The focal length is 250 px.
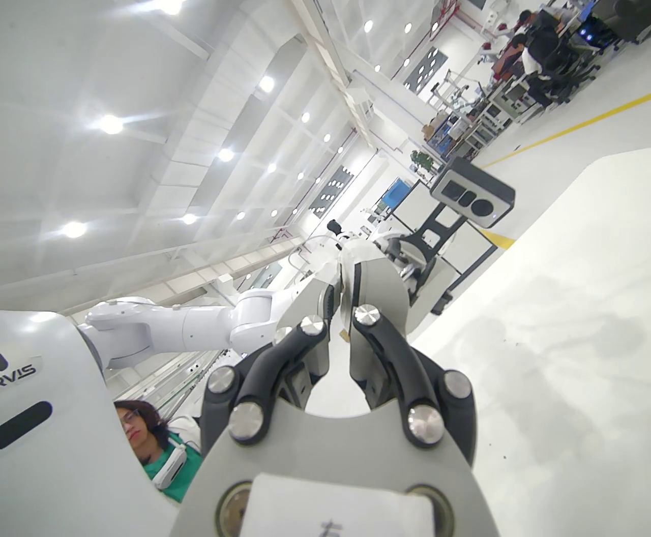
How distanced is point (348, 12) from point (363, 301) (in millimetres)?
5252

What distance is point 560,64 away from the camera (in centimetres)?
306.0

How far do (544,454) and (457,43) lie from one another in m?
8.154

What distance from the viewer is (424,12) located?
5.085 meters

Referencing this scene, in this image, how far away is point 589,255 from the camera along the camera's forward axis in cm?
30.4

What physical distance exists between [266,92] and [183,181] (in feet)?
6.336

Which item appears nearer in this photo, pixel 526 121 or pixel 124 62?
pixel 124 62

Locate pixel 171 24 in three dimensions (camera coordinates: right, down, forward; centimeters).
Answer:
(-156.7, -224.8, 214.3)

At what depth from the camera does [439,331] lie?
507mm

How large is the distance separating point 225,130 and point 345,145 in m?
3.402

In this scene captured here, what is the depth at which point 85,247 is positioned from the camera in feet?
9.914

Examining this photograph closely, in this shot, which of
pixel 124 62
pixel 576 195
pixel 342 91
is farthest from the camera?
pixel 342 91

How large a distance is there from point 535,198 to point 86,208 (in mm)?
4945

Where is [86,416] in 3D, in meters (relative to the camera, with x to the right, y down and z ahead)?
(-0.332, 0.222, 0.285)

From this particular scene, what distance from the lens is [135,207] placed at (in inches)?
130.41

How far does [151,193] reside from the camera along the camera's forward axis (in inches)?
127.79

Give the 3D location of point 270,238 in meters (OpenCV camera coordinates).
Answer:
(-1.650, -0.436, 6.791)

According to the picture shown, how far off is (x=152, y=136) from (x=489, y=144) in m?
6.465

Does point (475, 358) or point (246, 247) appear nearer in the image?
point (475, 358)

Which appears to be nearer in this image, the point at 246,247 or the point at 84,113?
the point at 84,113

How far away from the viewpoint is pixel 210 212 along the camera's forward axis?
15.075ft

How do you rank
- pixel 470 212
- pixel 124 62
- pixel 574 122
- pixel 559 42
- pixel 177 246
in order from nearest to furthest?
pixel 470 212, pixel 124 62, pixel 574 122, pixel 559 42, pixel 177 246

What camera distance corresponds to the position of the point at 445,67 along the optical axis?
577.8cm
